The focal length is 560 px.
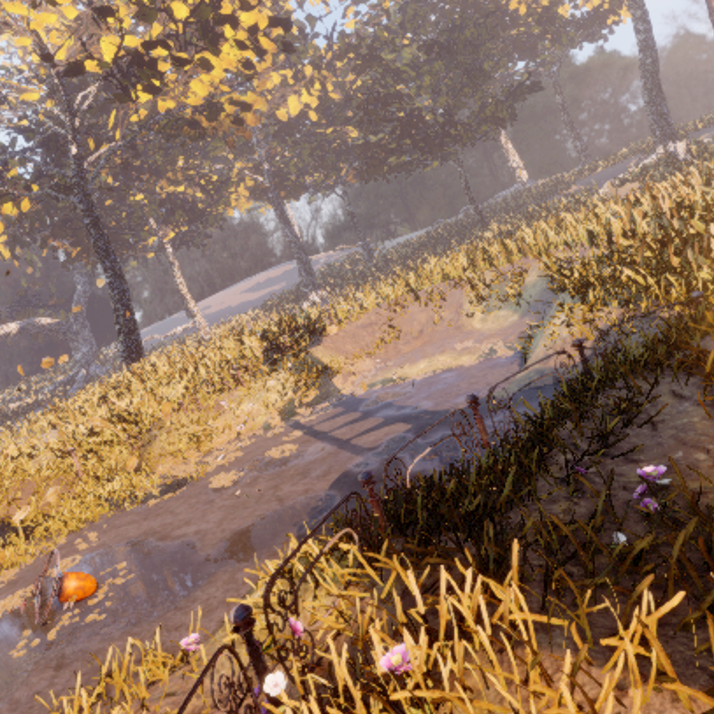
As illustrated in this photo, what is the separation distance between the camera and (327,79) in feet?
168

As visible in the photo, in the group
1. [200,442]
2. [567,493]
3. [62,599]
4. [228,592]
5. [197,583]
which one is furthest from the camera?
[200,442]

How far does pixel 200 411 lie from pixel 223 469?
4267 millimetres

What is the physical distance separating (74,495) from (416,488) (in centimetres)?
1216

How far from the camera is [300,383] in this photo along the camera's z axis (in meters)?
17.4

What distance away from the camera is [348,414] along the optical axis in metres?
14.2

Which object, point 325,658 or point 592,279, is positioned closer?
point 325,658

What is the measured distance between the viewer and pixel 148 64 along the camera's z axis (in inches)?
878

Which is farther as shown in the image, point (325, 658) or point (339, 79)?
point (339, 79)

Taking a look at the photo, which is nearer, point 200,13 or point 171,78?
point 200,13

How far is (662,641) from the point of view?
309 cm

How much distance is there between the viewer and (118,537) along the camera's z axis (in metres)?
10.9

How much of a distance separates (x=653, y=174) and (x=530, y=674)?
1451 inches

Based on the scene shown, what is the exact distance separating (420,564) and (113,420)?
50.0ft

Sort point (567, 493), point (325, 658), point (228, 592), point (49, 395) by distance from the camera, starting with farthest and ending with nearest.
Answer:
point (49, 395)
point (228, 592)
point (567, 493)
point (325, 658)

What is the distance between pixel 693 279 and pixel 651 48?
3578 centimetres

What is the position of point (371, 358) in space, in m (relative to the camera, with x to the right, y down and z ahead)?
(0.43, -0.01, 19.06)

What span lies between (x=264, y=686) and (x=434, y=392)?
33.3 feet

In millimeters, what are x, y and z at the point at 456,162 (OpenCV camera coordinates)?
(7805, -15520, 43796)

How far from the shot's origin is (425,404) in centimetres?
1277

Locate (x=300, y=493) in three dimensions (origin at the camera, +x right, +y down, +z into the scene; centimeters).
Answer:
(-100, 233, 986)

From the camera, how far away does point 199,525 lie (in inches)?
395

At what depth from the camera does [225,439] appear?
52.7ft
